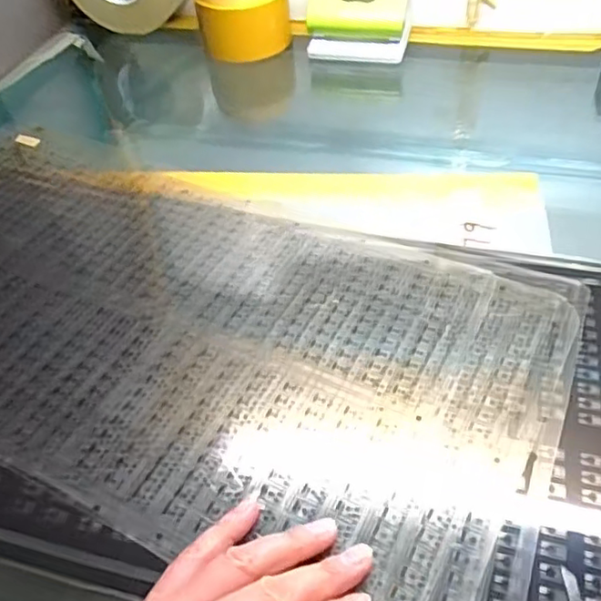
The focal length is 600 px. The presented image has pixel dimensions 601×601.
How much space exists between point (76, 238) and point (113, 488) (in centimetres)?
21.0

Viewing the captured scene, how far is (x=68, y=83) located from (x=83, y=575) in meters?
0.655

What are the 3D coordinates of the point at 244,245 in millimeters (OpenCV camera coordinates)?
(-40, -39, 428)

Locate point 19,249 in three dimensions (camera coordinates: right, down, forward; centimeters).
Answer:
(-20.6, -3.8, 44.5)

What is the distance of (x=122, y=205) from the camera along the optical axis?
1.555ft

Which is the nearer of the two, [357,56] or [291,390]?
[291,390]

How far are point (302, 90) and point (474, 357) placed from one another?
18.82 inches

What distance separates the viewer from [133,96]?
84.0 cm

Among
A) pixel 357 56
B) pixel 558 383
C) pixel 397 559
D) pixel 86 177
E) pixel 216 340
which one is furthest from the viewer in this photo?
pixel 357 56

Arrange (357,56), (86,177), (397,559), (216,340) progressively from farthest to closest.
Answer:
1. (357,56)
2. (86,177)
3. (216,340)
4. (397,559)

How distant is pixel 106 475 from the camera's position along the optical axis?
317 mm

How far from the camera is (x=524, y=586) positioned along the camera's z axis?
0.265 meters

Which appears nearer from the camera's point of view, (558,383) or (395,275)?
(558,383)

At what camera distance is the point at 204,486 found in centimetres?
30.8

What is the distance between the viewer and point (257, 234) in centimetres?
43.7

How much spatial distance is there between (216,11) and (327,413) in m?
0.452

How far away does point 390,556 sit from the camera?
0.915 feet

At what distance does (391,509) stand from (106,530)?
139mm

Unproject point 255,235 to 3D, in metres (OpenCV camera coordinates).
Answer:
(-0.033, -0.047, 0.435)

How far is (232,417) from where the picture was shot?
0.332 meters

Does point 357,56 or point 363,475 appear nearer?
point 363,475

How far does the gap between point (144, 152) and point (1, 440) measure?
0.643 metres

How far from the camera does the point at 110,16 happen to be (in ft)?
2.236
